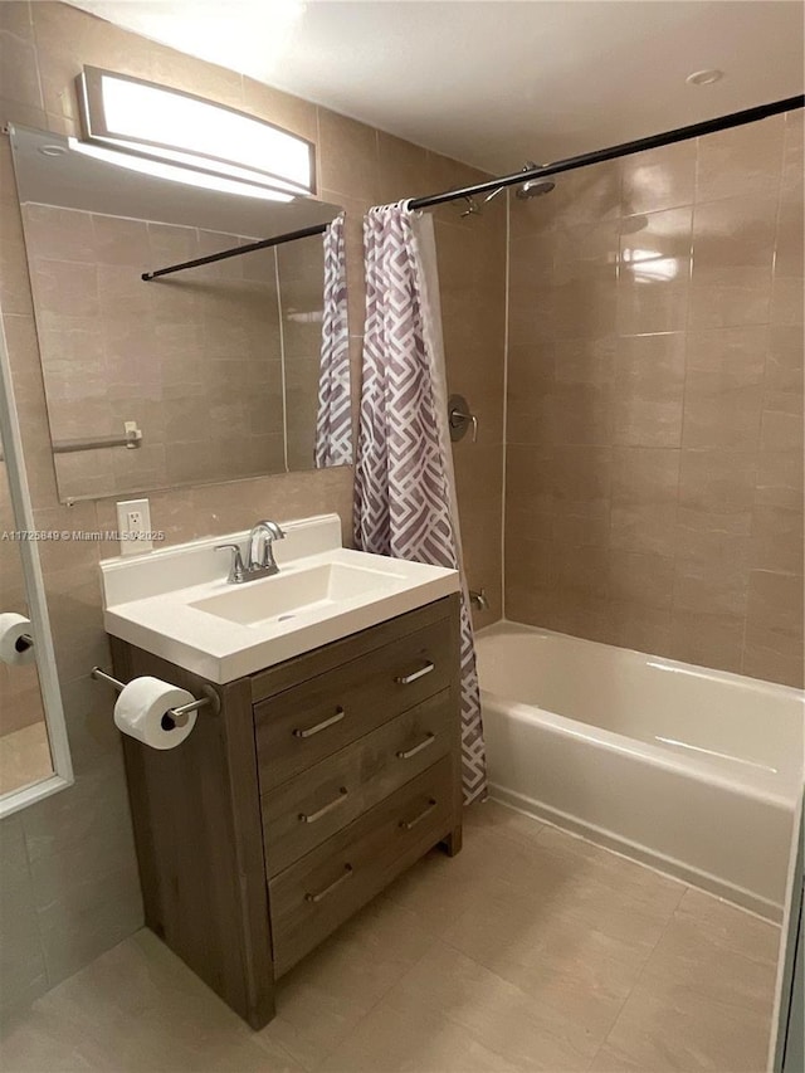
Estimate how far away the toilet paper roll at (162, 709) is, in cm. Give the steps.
Endpoints: (117, 697), (192, 730)
Actual span ≈ 15.8 cm
Span in the image = √((192 − 117)² + (730 − 697)²) = 82 px
Focal length ≈ 660 px
Depth = focal length × actual span ÷ span in the image = 660 × 15.8 ÷ 82 = 127.2 cm
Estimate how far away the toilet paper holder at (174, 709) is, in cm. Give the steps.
Endpoints: (92, 678), (220, 702)
Actual span ≈ 25.5 cm
Span in the image = √((220 − 92)² + (702 − 678)²) = 130 px
Depth = focal length × actual span ÷ span in the image = 660 × 25.5 ÷ 130 = 129.5 cm
